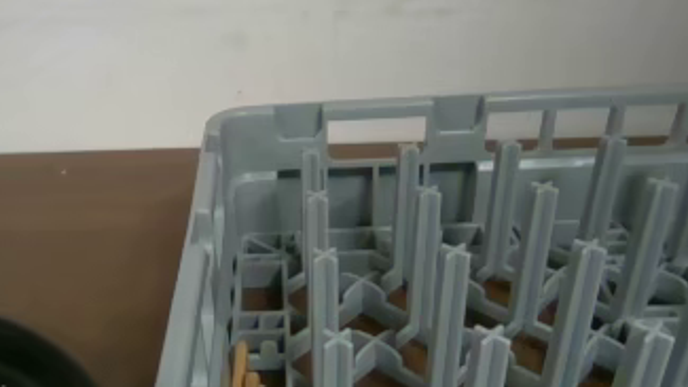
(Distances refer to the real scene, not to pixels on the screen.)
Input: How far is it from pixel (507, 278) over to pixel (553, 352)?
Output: Around 10.7 centimeters.
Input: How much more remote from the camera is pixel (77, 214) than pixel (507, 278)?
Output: Pixel (77, 214) is 8.2 centimeters farther back.
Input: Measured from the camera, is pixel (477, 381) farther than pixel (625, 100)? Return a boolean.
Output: False
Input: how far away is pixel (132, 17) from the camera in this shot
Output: Approximately 57.0 centimeters.
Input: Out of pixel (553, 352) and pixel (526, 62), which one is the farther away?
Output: Pixel (526, 62), it's more distant.
